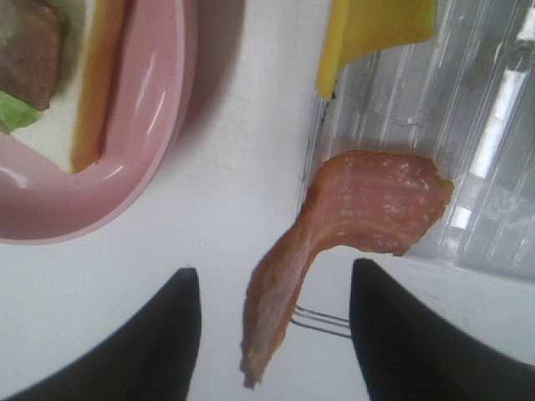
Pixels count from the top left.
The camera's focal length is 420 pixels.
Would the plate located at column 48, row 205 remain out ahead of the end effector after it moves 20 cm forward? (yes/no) No.
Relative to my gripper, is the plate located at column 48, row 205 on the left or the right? Left.
